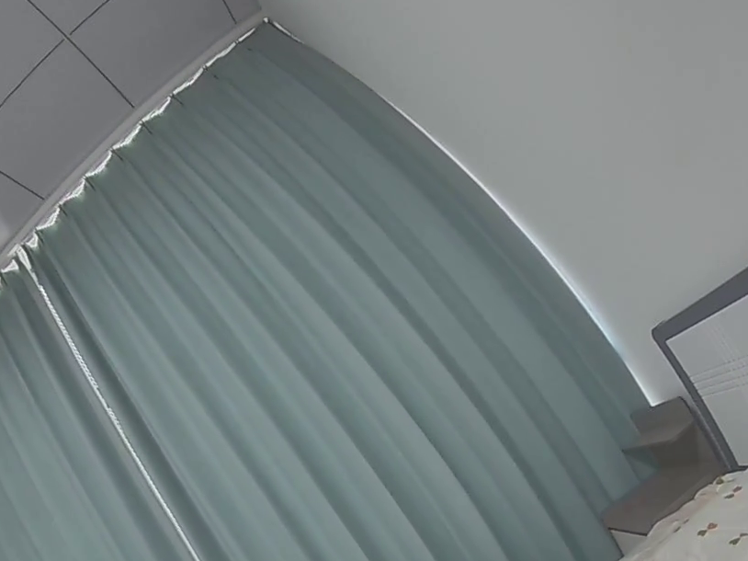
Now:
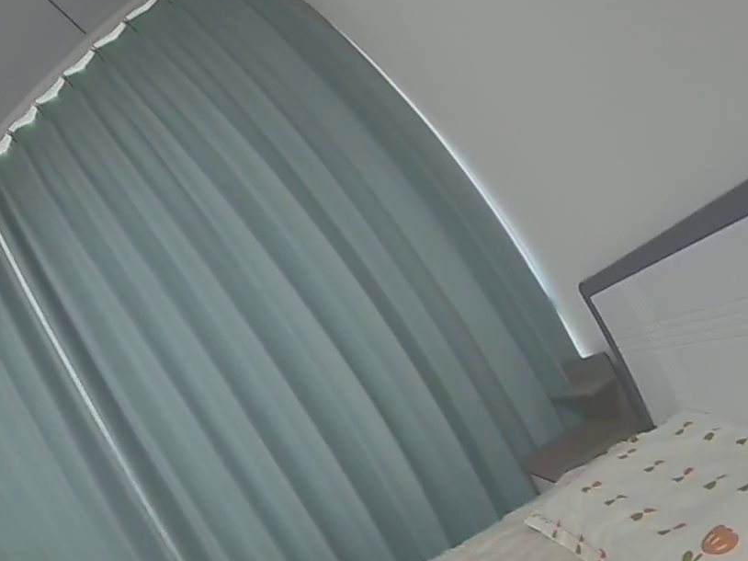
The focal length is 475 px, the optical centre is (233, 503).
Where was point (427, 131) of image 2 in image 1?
[480, 192]
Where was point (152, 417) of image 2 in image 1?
[214, 489]
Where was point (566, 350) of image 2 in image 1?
[634, 400]
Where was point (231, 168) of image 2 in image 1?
[288, 236]
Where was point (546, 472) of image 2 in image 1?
[628, 525]
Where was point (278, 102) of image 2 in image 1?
[331, 170]
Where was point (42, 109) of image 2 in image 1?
[92, 183]
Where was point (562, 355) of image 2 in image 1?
[631, 406]
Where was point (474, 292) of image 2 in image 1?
[541, 348]
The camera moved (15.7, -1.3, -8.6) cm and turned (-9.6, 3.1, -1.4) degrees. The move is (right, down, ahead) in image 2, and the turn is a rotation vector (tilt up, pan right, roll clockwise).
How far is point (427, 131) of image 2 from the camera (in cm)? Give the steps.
In image 1: (480, 192)
Lens distortion: too large to triangulate
Depth by eye ~ 128.7 cm
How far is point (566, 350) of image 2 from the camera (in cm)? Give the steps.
In image 1: (634, 400)
Lens distortion: too large to triangulate
Depth by eye ~ 131.8 cm
